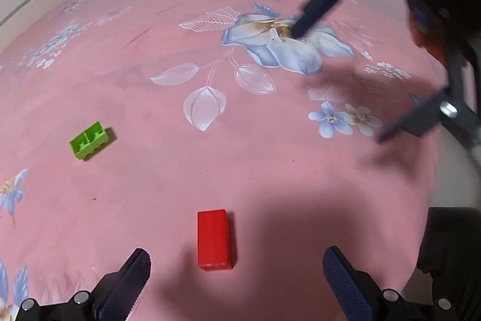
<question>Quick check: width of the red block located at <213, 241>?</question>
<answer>2.3 cm.</answer>
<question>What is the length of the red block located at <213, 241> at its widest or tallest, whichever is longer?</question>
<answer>4.1 cm.</answer>
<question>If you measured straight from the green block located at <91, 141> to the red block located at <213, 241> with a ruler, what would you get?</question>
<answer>17.6 cm.</answer>
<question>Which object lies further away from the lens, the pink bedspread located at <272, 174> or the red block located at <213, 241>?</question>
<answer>The pink bedspread.</answer>
